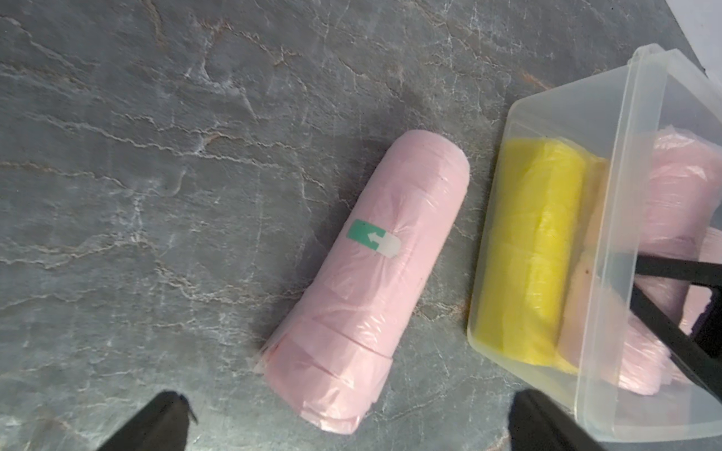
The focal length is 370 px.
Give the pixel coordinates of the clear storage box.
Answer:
(624, 217)

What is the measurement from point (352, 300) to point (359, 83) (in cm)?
11.5

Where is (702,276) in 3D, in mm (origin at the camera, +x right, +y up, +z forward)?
(163, -22, 190)

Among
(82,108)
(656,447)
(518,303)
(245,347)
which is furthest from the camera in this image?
(656,447)

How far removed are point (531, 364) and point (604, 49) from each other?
0.928 feet

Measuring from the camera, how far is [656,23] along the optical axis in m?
0.399

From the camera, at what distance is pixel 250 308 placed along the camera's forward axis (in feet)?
0.620

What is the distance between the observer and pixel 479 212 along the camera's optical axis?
0.905ft

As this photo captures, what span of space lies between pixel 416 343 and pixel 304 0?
8.05 inches

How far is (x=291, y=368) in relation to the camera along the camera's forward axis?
0.166 m

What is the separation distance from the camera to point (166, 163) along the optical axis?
162 millimetres

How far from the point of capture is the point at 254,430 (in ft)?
0.647

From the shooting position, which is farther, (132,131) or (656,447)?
(656,447)

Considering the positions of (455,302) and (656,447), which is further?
(656,447)

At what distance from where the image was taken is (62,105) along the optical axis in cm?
14.0

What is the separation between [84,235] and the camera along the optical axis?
148mm

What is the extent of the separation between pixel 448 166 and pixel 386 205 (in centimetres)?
3.9

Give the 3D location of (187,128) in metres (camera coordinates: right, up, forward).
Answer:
(-0.079, 0.041, 0.165)

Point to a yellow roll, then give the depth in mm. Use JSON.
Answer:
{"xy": [532, 251], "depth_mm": 239}
